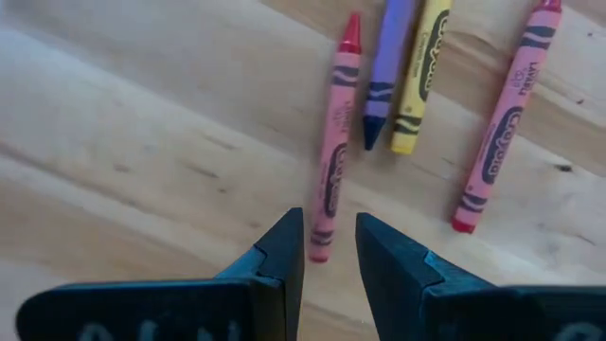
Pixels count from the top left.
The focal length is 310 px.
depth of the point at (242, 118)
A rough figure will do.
about 115mm
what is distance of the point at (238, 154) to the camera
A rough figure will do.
about 118mm
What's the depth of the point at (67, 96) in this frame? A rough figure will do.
about 111mm
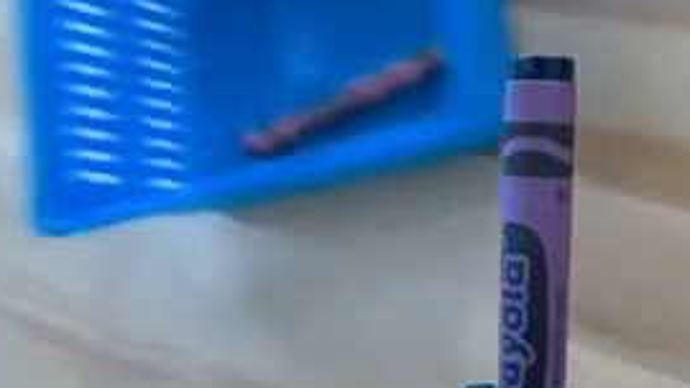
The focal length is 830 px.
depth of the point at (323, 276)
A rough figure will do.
about 276mm
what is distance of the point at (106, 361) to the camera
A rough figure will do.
about 334mm
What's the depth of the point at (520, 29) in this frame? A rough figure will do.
about 244mm
